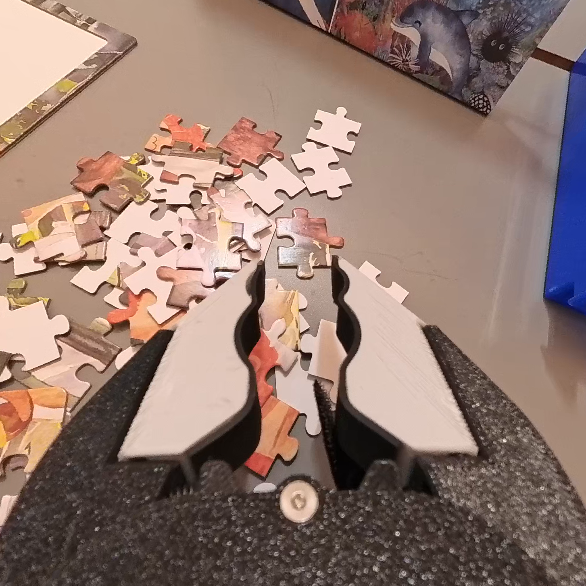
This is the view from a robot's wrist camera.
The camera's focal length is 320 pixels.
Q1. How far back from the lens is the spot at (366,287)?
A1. Around 4.3in

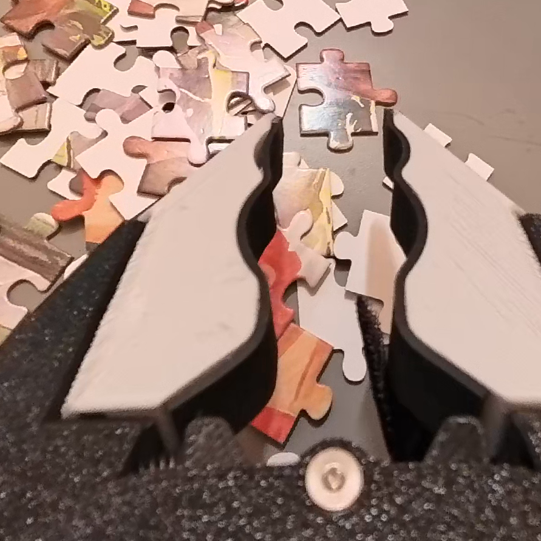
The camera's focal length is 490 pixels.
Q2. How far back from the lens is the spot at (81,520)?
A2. Around 2.3in

